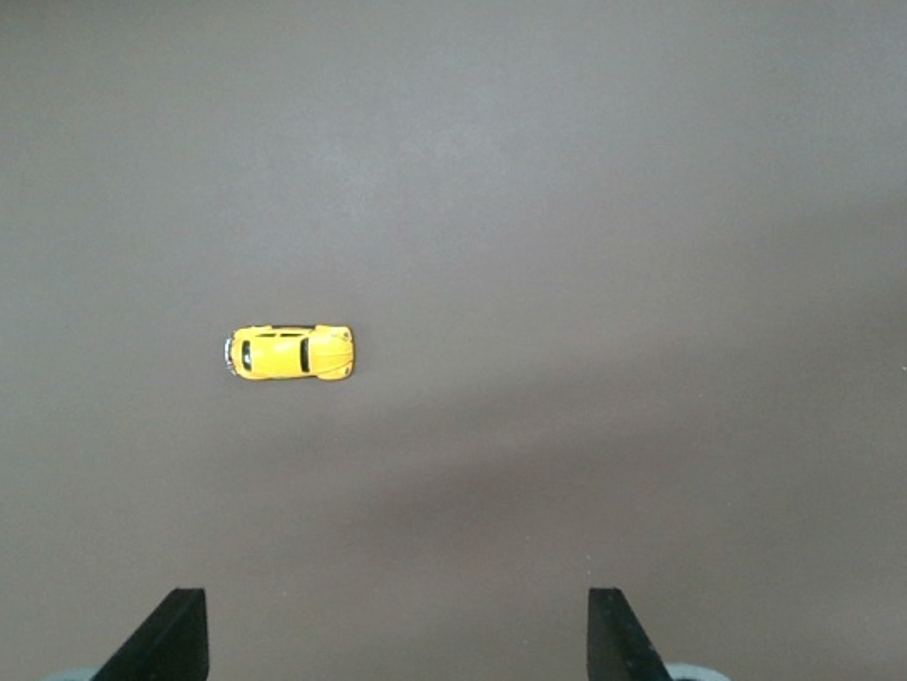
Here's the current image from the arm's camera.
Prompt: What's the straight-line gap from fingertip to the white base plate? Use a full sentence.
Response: This image doesn't seem to have a white base plate in it.

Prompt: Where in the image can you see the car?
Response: x=290, y=353

